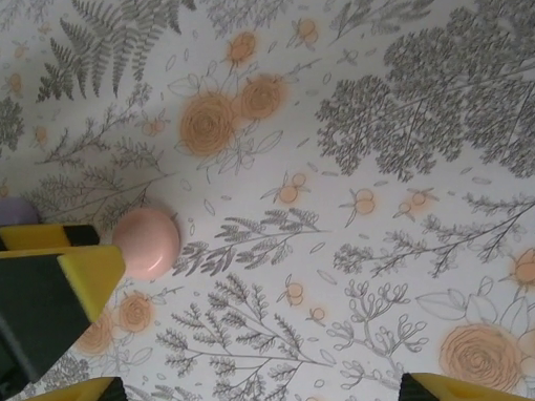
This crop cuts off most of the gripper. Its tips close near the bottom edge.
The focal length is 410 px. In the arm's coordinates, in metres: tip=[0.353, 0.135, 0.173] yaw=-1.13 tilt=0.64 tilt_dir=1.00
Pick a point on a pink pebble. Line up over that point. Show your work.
Pink pebble: at (146, 241)
Where the gripper would land: (360, 322)
Offset right in the image ≈ -0.138 m
Offset up in the image ≈ 0.052 m
Image right, in the arm's axes = (cos(yaw), sin(yaw)) = (cos(-1.13), sin(-1.13)) = (0.427, -0.904)
Image up, in the arm's axes = (-sin(yaw), cos(yaw)) = (0.904, 0.427)
Move = offset right * image right + offset up * image up = -0.138 * (0.427, -0.904) + 0.052 * (0.904, 0.427) = (-0.012, 0.147) m
Target = tip + move = (0.353, 0.135) + (-0.012, 0.147) = (0.341, 0.282) m
Length of the move = sqrt((-0.012)^2 + 0.147^2) = 0.147 m
Lined up already (within 0.02 m)? 0.147 >= 0.02, so no
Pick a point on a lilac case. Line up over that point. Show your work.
Lilac case: at (12, 210)
Where the gripper would land: (360, 322)
Offset right in the image ≈ -0.260 m
Offset up in the image ≈ 0.082 m
Image right, in the arm's axes = (cos(yaw), sin(yaw)) = (cos(-1.13), sin(-1.13)) = (0.427, -0.904)
Image up, in the arm's axes = (-sin(yaw), cos(yaw)) = (0.904, 0.427)
Move = offset right * image right + offset up * image up = -0.260 * (0.427, -0.904) + 0.082 * (0.904, 0.427) = (-0.037, 0.270) m
Target = tip + move = (0.353, 0.135) + (-0.037, 0.270) = (0.316, 0.405) m
Length of the move = sqrt((-0.037)^2 + 0.270^2) = 0.273 m
Lined up already (within 0.02 m)? 0.273 >= 0.02, so no
